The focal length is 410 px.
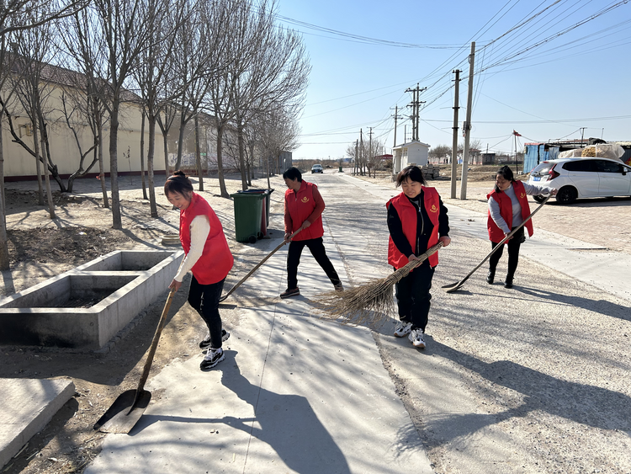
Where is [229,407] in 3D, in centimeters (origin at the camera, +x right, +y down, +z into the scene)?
(-60, 118, 288)

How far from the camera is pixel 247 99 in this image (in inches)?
673

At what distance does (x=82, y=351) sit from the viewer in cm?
370

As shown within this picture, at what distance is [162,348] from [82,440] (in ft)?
4.46

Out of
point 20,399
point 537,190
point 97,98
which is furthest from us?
point 97,98

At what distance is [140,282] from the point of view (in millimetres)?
4566

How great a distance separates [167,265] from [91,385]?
231cm

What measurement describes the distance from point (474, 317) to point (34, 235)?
8.25 m

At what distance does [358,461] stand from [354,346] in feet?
5.02

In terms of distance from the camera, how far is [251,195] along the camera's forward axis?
8.80 metres

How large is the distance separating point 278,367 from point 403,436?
1249mm

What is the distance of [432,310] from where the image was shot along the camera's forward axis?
4770mm

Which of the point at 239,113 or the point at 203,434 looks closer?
the point at 203,434

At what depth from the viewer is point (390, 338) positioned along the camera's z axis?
3982 millimetres

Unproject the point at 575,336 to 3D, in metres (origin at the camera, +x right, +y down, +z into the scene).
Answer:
(2.52, 0.96, 4.02)

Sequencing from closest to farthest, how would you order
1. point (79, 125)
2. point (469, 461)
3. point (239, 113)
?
point (469, 461) → point (239, 113) → point (79, 125)

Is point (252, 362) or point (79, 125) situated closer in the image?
point (252, 362)

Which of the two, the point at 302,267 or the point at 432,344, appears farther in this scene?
the point at 302,267

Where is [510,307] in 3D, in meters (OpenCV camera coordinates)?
(2.28, 0.83, 4.85)

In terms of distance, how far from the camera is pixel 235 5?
13.1 metres

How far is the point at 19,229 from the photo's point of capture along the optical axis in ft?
29.2

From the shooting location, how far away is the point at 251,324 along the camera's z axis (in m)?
4.41

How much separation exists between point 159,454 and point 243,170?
19046 millimetres
